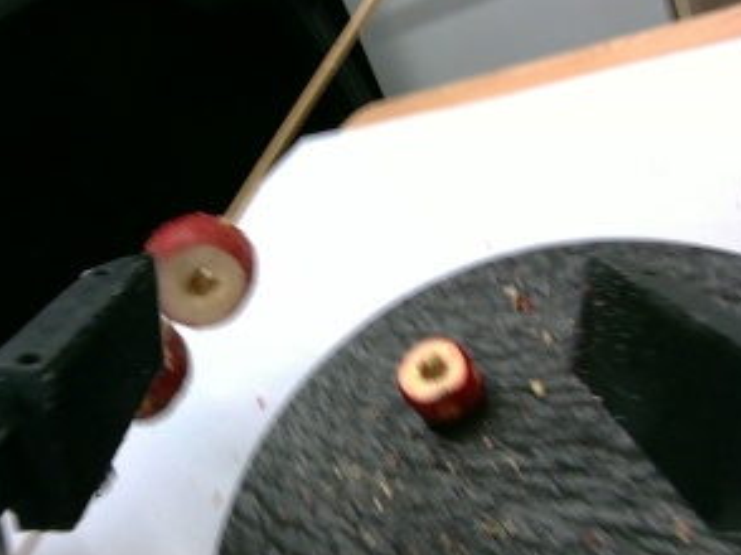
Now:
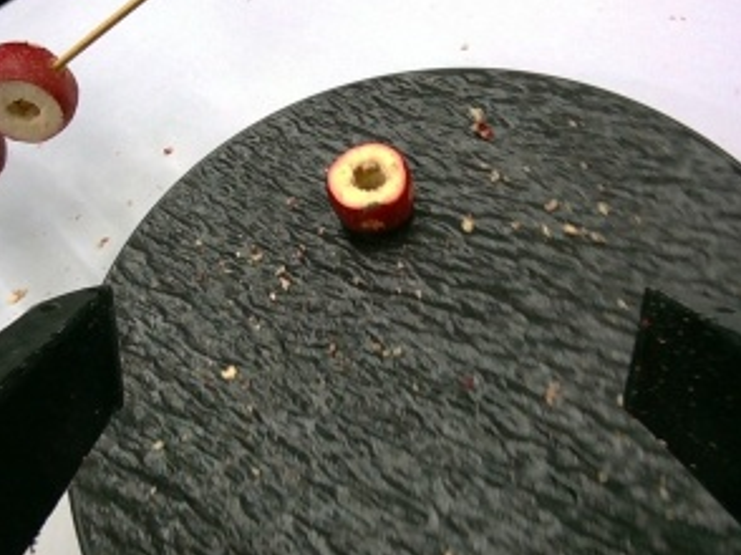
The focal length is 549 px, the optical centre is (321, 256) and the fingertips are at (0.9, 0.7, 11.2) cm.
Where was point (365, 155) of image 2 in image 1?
[425, 352]
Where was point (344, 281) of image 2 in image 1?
[439, 470]
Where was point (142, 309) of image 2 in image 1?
[260, 548]
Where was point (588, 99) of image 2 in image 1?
[601, 250]
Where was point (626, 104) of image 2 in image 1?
[634, 243]
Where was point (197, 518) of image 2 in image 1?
out of view
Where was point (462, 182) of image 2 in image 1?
[520, 351]
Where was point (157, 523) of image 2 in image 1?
out of view
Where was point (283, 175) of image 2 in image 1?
[362, 391]
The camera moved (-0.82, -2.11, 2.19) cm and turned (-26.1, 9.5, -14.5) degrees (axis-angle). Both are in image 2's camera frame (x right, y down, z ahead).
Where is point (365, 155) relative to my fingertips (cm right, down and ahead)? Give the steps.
In image 1: (425, 352)
Lens distortion: small
Without the rotation = (425, 352) rotated by (26.1, -9.5, 14.5) degrees = (338, 111)
Shift in y = 111 − 155 = -44 px
Pixels from centre = 111 − 256 = -145 px
Depth = (focal length × move down − pixels from centre × move ahead) / shift = (549 × (-2.11) − (-145) × 2.19) / (-44) = (-1158.39 − (-317.55)) / (-44) = -840.84 / (-44) = 19.1 cm
Right of the camera = (x − centre x) × depth / focal length = (365 − 321) × 19.1 / 549 = 1.5 cm
Down from the camera = (y − centre y) × depth / focal length = (155 − 256) × 19.1 / 549 = -3.5 cm
From the fingertips = (right, down, depth) − fingertips = (1.5, -3.5, 19.1) − (0.9, 0.7, 11.2) = (0.6, -4.2, 7.9) cm
Between the fingers? no
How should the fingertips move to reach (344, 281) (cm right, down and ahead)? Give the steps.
In image 1: (439, 470)
Lens distortion: small
Without the rotation = (439, 470) rotated by (26.1, -9.5, 14.5) degrees = (319, 220)
Shift in y = 220 − 281 = -61 px
Pixels from centre = 220 − 256 = -36 px
Depth = (focal length × move down − pixels from centre × move ahead) / shift = (549 × (-2.11) − (-36) × 2.19) / (-61) = (-1158.39 − (-78.84)) / (-61) = -1079.55 / (-61) = 17.7 cm
Right of the camera = (x − centre x) × depth / focal length = (344 − 321) × 17.7 / 549 = 0.7 cm
Down from the camera = (y − centre y) × depth / focal length = (281 − 256) × 17.7 / 549 = 0.8 cm
From the fingertips = (right, down, depth) − fingertips = (0.7, 0.8, 17.7) − (0.9, 0.7, 11.2) = (-0.2, 0.1, 6.5) cm
Between the fingers? no
